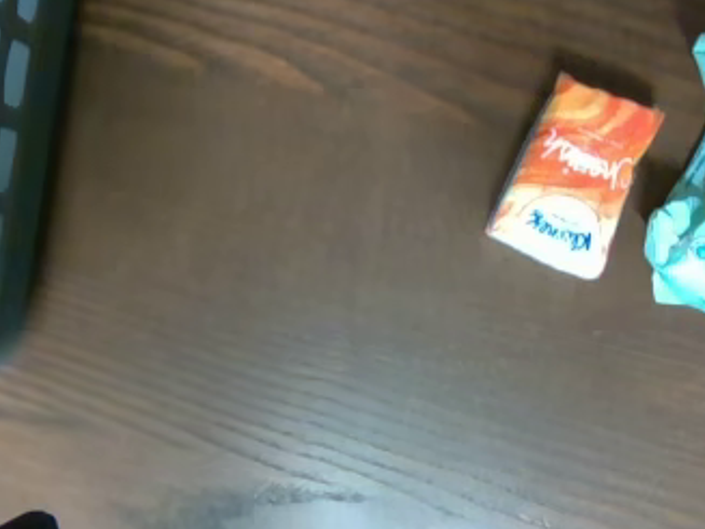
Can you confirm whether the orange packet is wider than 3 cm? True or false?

true

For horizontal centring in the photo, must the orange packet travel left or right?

left

